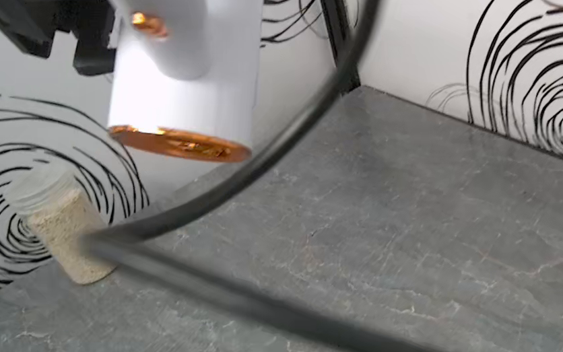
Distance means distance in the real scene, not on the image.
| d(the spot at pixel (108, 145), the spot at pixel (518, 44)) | 22.7 in. |
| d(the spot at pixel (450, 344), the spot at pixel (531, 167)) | 9.9 in. |
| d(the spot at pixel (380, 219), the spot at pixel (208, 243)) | 8.4 in. |
